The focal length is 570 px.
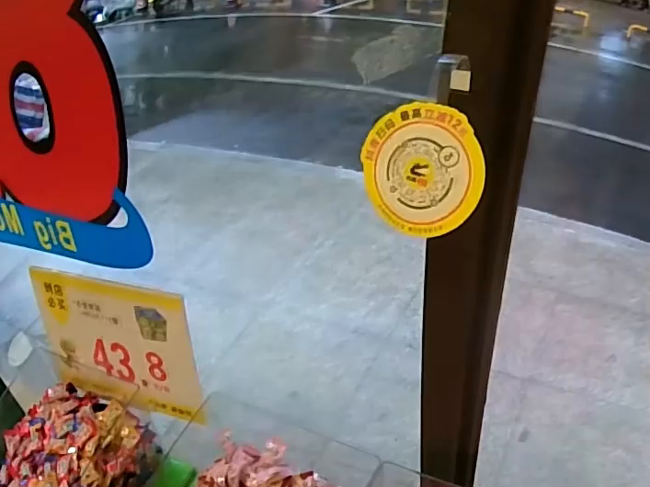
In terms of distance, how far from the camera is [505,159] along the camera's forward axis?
448mm

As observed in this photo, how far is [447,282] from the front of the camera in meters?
0.516

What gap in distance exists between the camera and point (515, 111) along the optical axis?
0.423 m

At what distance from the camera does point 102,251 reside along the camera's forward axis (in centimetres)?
87.1

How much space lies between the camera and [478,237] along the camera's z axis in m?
0.489

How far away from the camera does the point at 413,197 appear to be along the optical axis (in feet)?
1.220

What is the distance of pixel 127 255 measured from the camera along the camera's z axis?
0.834 m

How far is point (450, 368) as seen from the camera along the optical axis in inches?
22.80

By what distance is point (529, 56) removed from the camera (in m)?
0.400
